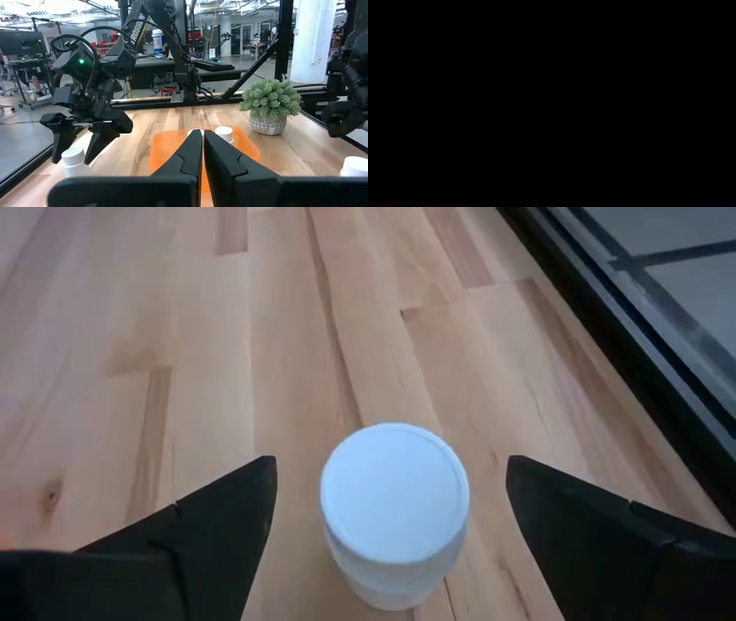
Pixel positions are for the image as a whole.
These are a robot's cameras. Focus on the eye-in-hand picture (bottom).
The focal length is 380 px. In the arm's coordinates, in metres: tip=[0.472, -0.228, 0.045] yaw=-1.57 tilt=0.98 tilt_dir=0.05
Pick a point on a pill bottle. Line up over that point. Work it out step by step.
Pill bottle: at (395, 508)
Where the gripper would land: (401, 476)
Error right in the image ≈ -0.002 m
Error up in the image ≈ -0.017 m
Image right, in the arm's axes = (cos(yaw), sin(yaw)) = (cos(-1.57), sin(-1.57)) = (0.001, -1.000)
Image up, in the arm's axes = (-sin(yaw), cos(yaw)) = (1.000, 0.001)
Move = error right * image right + error up * image up = -0.002 * (0.001, -1.000) + (-0.017) * (1.000, 0.001) = (-0.017, 0.002) m
Goal = tip + move = (0.472, -0.228) + (-0.017, 0.002) = (0.455, -0.226) m
Distance to move = sqrt((-0.017)^2 + 0.002^2) = 0.017 m
Lined up before moving (within 0.02 m)? 0.017 < 0.02, so yes
